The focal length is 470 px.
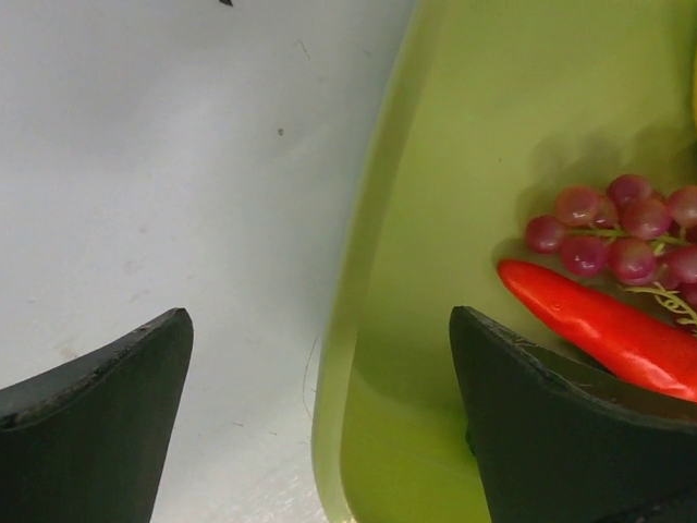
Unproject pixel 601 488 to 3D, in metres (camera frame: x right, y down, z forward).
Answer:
(0.037, 0.033, 0.070)

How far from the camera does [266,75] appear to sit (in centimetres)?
18.4

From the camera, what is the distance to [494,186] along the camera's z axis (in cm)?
22.2

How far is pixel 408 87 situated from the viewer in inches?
7.82

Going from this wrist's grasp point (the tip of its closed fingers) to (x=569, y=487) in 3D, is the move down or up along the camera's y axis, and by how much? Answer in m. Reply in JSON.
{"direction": "down", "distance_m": 0.018}

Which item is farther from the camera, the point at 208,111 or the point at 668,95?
the point at 668,95

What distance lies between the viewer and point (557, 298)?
22.2 centimetres

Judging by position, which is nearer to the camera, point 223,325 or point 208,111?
point 208,111

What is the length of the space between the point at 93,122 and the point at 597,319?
233 millimetres

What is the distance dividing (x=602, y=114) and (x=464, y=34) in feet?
0.264

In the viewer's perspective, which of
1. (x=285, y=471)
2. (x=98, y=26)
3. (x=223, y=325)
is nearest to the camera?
(x=98, y=26)

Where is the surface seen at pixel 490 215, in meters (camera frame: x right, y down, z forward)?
(0.067, -0.022, 0.225)

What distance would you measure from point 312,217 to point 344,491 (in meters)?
0.108

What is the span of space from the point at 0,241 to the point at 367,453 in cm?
16.9

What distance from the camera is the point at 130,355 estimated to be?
0.102 metres

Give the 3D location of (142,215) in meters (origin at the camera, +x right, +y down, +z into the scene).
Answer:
(-0.083, -0.018, 0.183)

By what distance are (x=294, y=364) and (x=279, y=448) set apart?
0.045m

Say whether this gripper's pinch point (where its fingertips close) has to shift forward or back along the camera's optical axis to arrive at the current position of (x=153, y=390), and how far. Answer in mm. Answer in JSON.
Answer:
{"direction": "back", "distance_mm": 35}

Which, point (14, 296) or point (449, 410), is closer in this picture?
point (14, 296)

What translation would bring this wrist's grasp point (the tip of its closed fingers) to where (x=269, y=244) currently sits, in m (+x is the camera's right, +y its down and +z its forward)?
(-0.024, -0.026, 0.051)

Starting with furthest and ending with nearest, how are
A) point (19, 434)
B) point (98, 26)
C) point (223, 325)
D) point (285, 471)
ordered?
point (285, 471) > point (223, 325) > point (98, 26) > point (19, 434)

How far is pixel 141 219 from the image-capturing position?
18.3 centimetres

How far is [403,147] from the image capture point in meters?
0.201

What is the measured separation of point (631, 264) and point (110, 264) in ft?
0.737

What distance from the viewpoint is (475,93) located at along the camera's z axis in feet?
0.682

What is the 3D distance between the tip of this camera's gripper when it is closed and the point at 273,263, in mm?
61

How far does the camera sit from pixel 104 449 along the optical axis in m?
0.088
